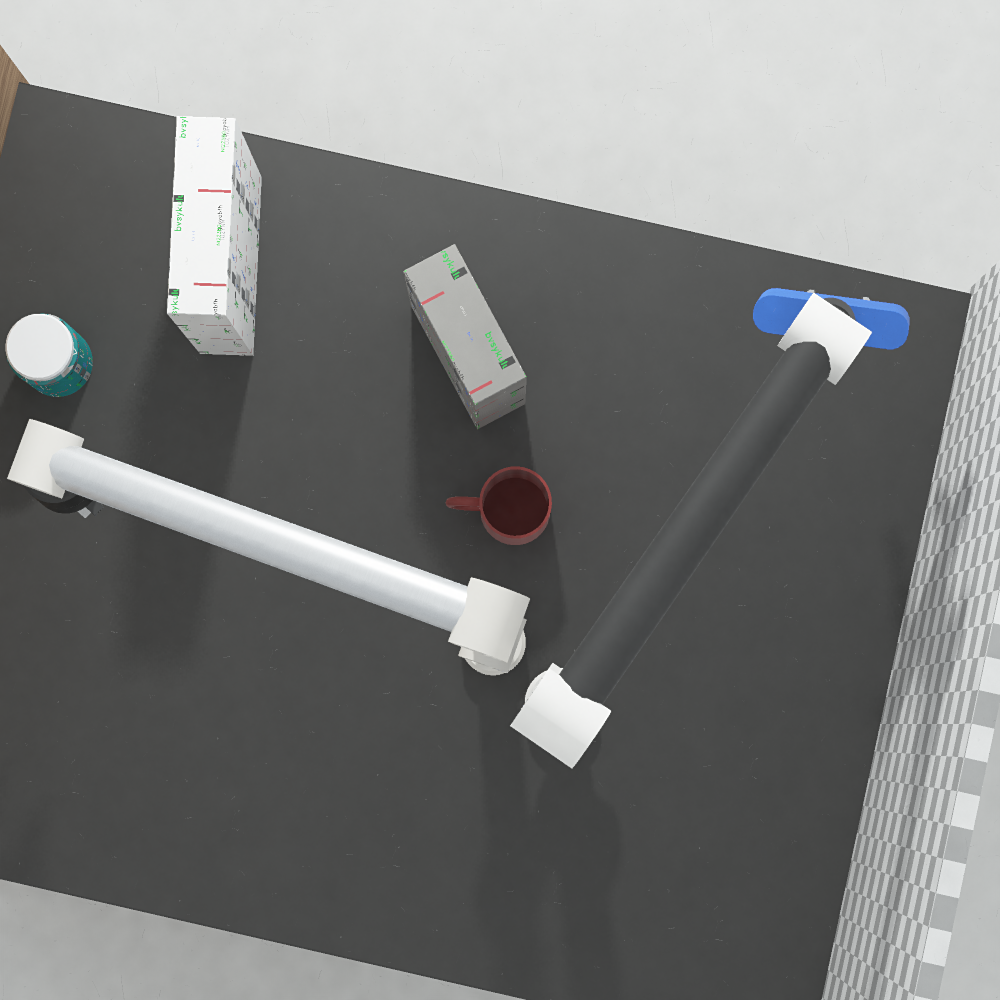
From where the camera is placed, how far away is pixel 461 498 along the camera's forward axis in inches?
108.61

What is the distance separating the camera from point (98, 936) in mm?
3406

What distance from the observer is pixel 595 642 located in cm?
220.0

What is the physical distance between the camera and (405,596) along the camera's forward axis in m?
2.220

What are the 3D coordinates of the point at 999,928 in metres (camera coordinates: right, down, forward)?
(0.653, 0.561, 3.404)

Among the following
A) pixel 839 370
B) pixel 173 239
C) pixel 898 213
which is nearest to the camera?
pixel 839 370

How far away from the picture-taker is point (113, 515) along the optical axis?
2.843 m

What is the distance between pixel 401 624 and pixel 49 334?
48.9cm

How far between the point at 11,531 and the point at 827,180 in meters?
1.257

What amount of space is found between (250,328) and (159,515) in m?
0.544

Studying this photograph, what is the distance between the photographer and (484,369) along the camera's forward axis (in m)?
2.632

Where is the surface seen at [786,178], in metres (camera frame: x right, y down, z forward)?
(0.384, -0.431, 3.491)

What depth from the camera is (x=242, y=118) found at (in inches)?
137.78

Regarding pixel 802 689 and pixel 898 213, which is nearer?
pixel 802 689

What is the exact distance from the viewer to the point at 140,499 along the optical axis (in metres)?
2.315

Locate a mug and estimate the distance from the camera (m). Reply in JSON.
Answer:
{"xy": [511, 505], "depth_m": 2.839}

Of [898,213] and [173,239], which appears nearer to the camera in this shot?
[173,239]

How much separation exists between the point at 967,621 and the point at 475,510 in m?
0.624
